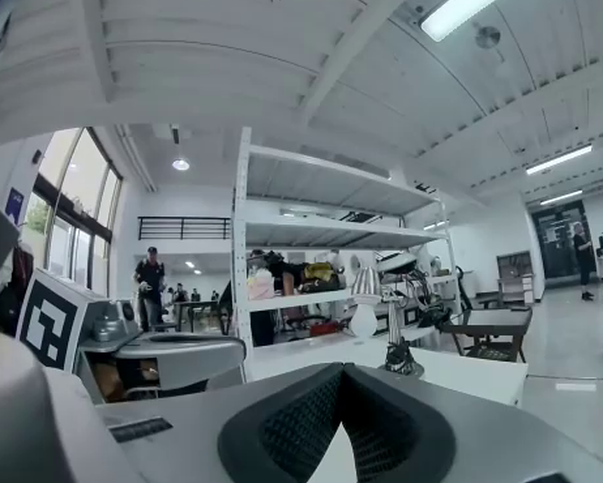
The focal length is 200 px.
Find a lamp. Give the pixel, then the depth in m.

(366, 299), 0.3 m

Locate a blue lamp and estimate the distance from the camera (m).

not in view

Does the gap between the lens and pixel (520, 272) exceed 1.2 m? Answer yes or no.

yes

